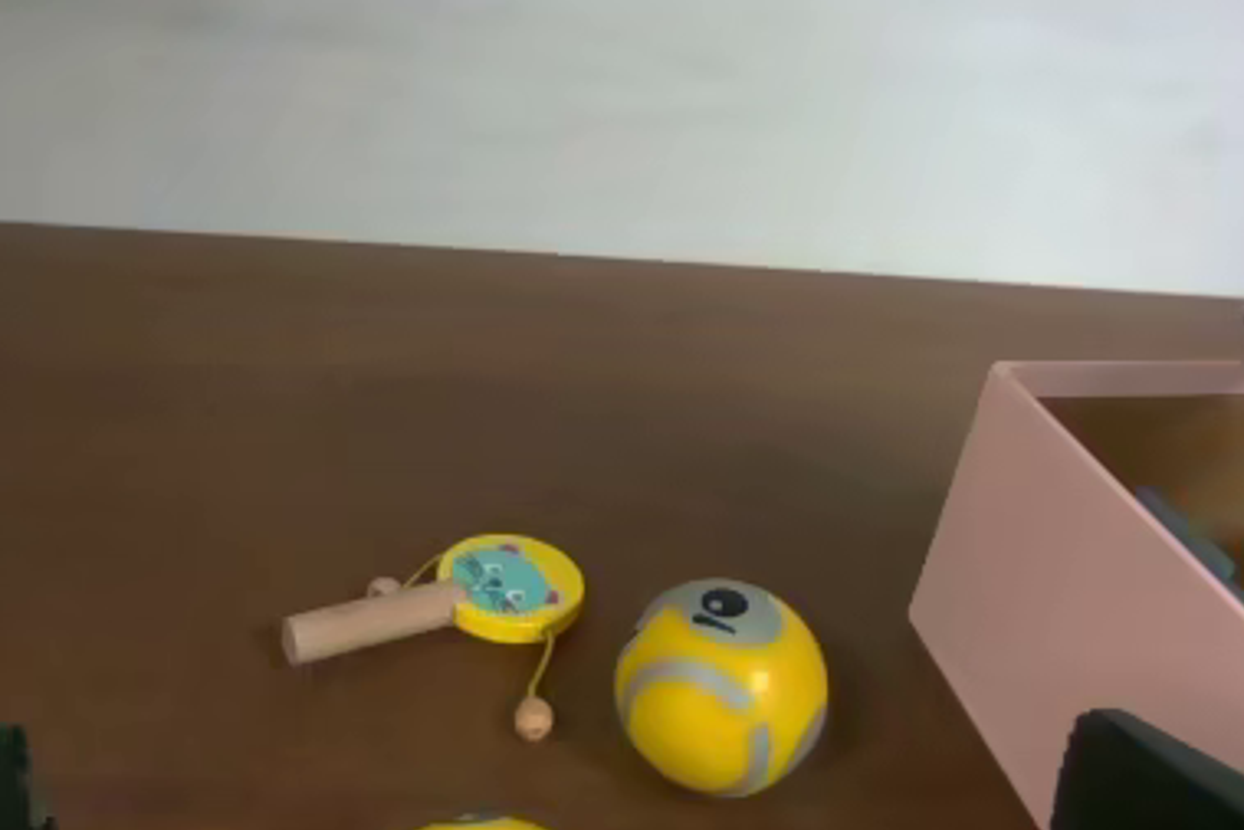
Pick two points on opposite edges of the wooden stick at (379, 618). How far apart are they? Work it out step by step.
Actual size ≈ 5.8 cm
Opposite edges: (282, 643), (461, 598)
Apparent size = √((461 − 282)² + (643 − 598)²) = 185 px
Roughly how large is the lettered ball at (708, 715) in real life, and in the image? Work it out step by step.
Actual size ≈ 5.6 cm
Opposite edges: (673, 780), (774, 596)
Apparent size = √((774 − 673)² + (780 − 596)²) = 210 px
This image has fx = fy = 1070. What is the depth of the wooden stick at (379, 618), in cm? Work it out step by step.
Distance from the camera = focal length × actual size ÷ apparent size = 1070 × 5.8 ÷ 185 = 33.5 cm
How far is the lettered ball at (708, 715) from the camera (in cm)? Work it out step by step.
Distance from the camera = focal length × actual size ÷ apparent size = 1070 × 5.6 ÷ 210 = 28.5 cm
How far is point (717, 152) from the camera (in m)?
0.60
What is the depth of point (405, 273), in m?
0.58
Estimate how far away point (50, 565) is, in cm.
35.8
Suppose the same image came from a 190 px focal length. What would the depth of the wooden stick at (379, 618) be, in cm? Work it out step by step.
Distance from the camera = focal length × actual size ÷ apparent size = 190 × 5.8 ÷ 185 = 6.0 cm
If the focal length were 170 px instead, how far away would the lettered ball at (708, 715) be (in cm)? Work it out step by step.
Distance from the camera = focal length × actual size ÷ apparent size = 170 × 5.6 ÷ 210 = 4.5 cm
